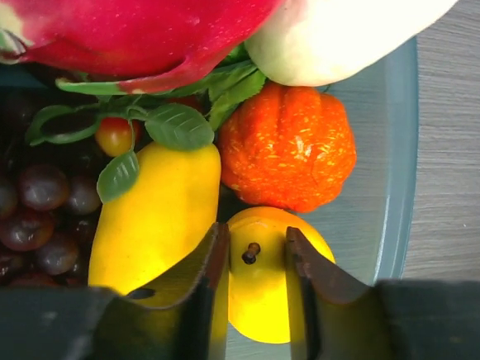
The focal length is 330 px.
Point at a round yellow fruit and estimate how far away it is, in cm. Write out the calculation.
Location: (258, 306)
Edges: (281, 210), (281, 343)
Span in the image = 343 − 210 = 133 px
True span ≈ 6.6 cm
Distance = focal length × true span / span in the image = 330 × 6.6 / 133 = 16.4 cm
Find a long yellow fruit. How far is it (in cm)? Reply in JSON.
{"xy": [151, 226], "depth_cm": 15.2}
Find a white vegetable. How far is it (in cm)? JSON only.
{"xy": [320, 38], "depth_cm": 12.7}
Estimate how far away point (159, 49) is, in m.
0.091
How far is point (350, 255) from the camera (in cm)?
26.7
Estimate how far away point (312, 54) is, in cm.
13.3
